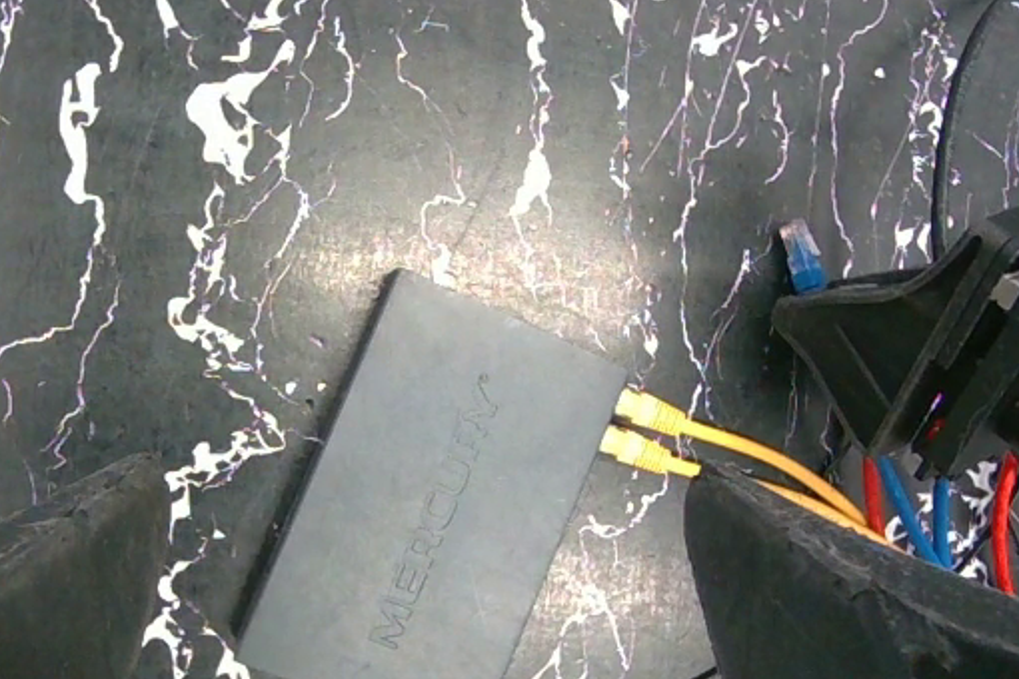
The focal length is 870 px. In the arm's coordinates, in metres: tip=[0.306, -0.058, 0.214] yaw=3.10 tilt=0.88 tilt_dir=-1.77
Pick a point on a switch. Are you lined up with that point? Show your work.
Switch: pixel (446, 474)
Spot straight below the gripper: (340, 414)
Offset right in the picture ~ 0.040 m
Offset up in the picture ~ -0.023 m
Picture right, in the arm's axes = (cos(yaw), sin(yaw)) = (cos(3.10), sin(3.10)) = (-0.999, 0.042)
Picture up, in the arm's axes = (-sin(yaw), cos(yaw)) = (-0.042, -0.999)
Move = offset right * picture right + offset up * picture up = 0.040 * (-0.999, 0.042) + (-0.023) * (-0.042, -0.999) = (-0.039, 0.025) m
New position = tip + move = (0.306, -0.058) + (-0.039, 0.025) = (0.267, -0.033) m
Distance to move = sqrt((-0.039)**2 + 0.025**2) = 0.046 m
Lined up (within 0.02 m)? 0.046 >= 0.02, so no
